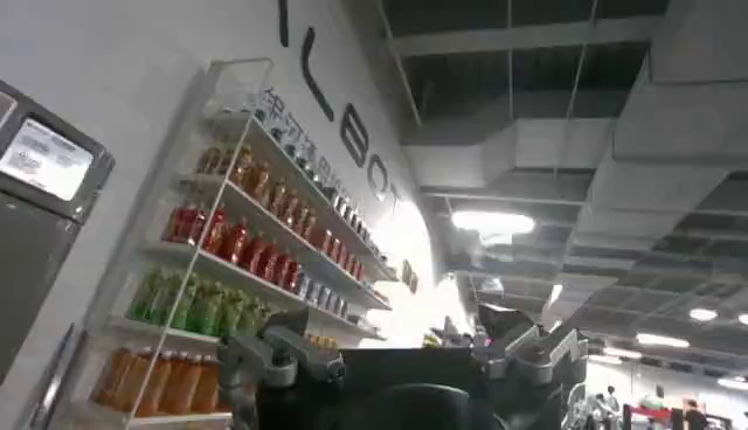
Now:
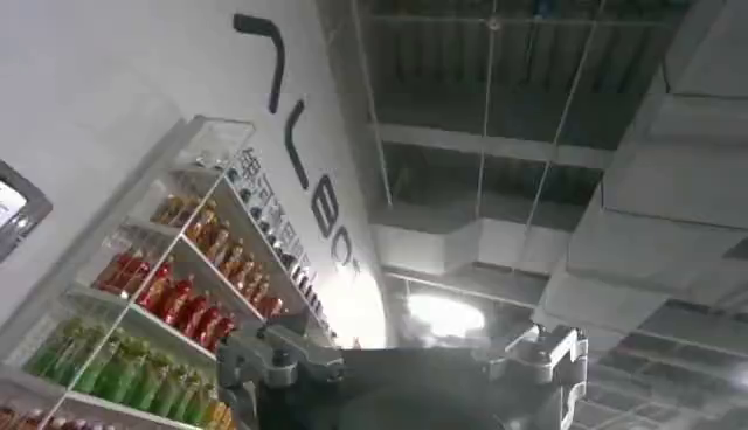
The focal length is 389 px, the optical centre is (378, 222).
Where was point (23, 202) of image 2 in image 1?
[91, 159]
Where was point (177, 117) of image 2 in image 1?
[195, 67]
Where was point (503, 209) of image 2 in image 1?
[538, 107]
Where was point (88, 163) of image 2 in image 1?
[126, 127]
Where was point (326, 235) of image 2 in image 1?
[360, 164]
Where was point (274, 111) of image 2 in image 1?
[286, 44]
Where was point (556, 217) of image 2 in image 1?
[598, 105]
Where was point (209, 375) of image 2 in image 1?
[280, 306]
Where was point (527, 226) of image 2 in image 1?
[567, 119]
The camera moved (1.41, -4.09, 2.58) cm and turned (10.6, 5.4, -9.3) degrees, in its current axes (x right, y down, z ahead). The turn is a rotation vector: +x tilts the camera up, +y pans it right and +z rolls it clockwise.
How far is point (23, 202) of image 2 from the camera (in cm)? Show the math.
In image 1: (91, 159)
Lens distortion: small
With the camera's turn undone = (91, 159) rotated by (-10.6, -5.4, 9.3) degrees = (48, 178)
Disparity in x = 48 − 23 = 25 px
Pixels from centre = 48 − 378 = -330 px
Depth = (focal length × move right − pixels from centre × move ahead) ÷ disparity = (389 × 1.41 − (-330) × 2.58) ÷ 25 = (548.49 − (-851.4)) ÷ 25 = 1399.89 ÷ 25 = 56.0 cm
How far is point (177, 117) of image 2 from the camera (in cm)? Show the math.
In image 1: (195, 67)
Lens distortion: small
With the camera's turn undone = (195, 67) rotated by (-10.6, -5.4, 9.3) degrees = (183, 111)
Disparity in x = 183 − 177 = 6 px, too small to triangulate
Estimated depth ≈ 183.3 cm
